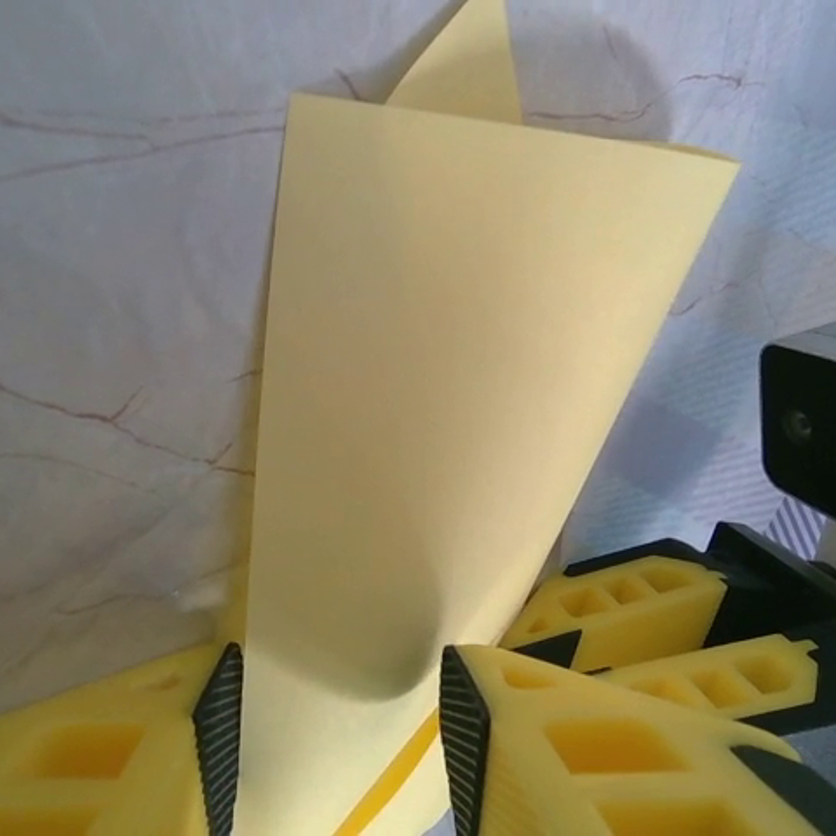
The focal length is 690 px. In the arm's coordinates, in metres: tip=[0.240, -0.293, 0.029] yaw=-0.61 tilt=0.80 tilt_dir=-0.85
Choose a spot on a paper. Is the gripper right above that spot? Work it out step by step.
Paper: pixel (478, 274)
Going straight down, the gripper lands at: (290, 635)
Error right in the picture ≈ 0.032 m
Error up in the picture ≈ 0.047 m
Picture right, in the arm's axes = (cos(yaw), sin(yaw)) = (cos(-0.61), sin(-0.61)) = (0.820, -0.573)
Picture up, in the arm's axes = (-sin(yaw), cos(yaw)) = (0.573, 0.820)
Move = error right × picture right + error up × picture up = 0.032 × (0.820, -0.573) + 0.047 × (0.573, 0.820) = (0.053, 0.020) m
Goal = tip + move = (0.240, -0.293) + (0.053, 0.020) = (0.293, -0.273) m
Length of the move = √(0.053² + 0.020²) = 0.057 m
Lined up (within 0.02 m)? 0.057 ≥ 0.02, so no
